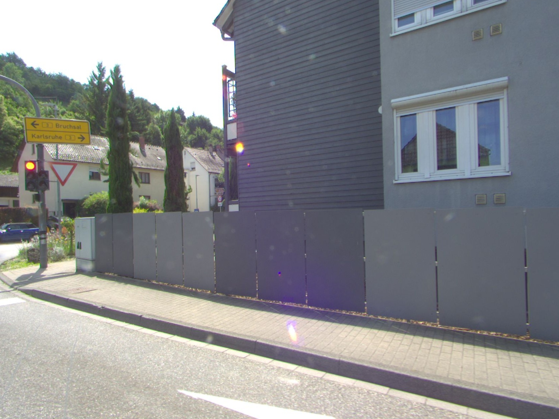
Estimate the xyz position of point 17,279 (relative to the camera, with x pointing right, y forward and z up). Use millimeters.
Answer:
(-6474, 8195, -1662)

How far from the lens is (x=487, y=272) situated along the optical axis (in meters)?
4.19

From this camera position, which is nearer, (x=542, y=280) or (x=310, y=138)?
(x=542, y=280)

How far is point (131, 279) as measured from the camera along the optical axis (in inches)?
297

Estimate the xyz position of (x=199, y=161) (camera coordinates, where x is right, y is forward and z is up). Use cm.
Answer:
(-1219, 5243, 703)

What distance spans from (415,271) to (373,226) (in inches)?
30.3

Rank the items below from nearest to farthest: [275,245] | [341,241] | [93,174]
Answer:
[341,241], [275,245], [93,174]

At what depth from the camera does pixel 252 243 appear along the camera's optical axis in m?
5.77

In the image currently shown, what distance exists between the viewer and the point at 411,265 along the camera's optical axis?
457cm

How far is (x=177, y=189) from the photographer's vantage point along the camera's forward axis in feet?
39.7

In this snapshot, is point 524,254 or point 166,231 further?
point 166,231

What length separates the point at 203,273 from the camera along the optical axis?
631 centimetres

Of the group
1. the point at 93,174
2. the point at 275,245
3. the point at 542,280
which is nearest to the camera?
the point at 542,280

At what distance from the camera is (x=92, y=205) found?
32.4 meters

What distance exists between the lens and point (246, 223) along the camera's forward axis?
584 cm

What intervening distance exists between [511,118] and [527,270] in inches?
110

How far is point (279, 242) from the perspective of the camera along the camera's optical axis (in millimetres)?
5550

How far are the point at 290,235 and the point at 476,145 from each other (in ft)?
11.4

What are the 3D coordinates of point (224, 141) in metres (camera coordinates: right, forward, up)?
(-1.88, 11.73, 2.24)

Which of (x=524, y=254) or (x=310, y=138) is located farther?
(x=310, y=138)

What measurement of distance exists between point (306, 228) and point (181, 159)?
8.31 m

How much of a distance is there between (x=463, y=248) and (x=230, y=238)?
138 inches

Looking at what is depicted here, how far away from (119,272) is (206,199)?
44.3 meters
